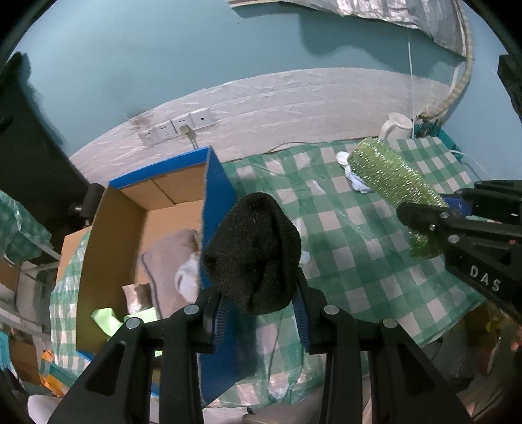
Toward which side of the frame must the grey cloth @ (163,258) be moved to get to the black knitted sock? Say left or right. Answer: right
If the robot picked up the black knitted sock, which way would it have to carry it in the image to reach the blue cardboard box @ (182,192), down or up? Answer: up
In this photo, would you say the blue cardboard box @ (182,192) is down or up from the grey cloth @ (163,258)? Answer: up
Is the black knitted sock more than 6.2 cm wide? Reply YES or NO. Answer: NO
If the black knitted sock stays put, does the grey cloth @ (163,258) need a nudge closer to the camera or farther from the camera to meet it? Answer: closer
To get the blue cardboard box @ (182,192) over to the black knitted sock, would it have to move closer to the camera or farther from the camera? Answer: closer
